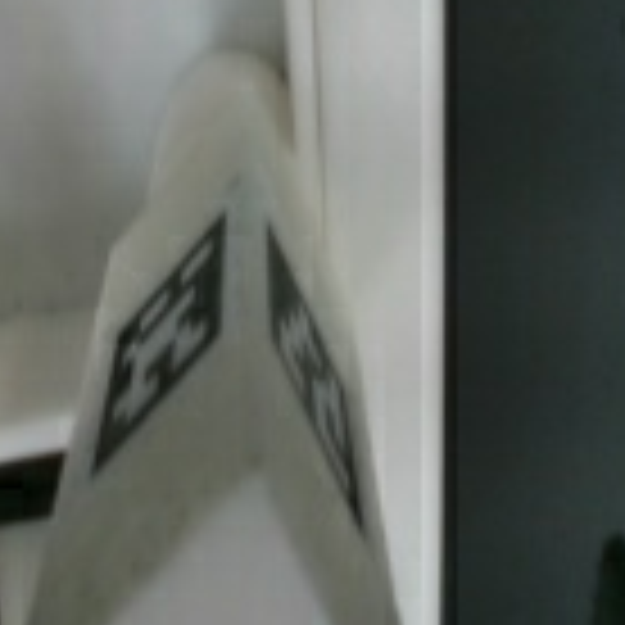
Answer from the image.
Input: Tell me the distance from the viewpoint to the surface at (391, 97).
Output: 0.121 metres.
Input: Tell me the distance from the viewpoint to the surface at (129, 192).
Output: 0.150 metres.
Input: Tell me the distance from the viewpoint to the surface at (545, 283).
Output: 0.168 metres.
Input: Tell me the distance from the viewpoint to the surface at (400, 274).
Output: 0.131 metres.
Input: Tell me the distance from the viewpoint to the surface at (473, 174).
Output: 0.159 metres.
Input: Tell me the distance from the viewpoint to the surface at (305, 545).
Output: 0.069 metres.
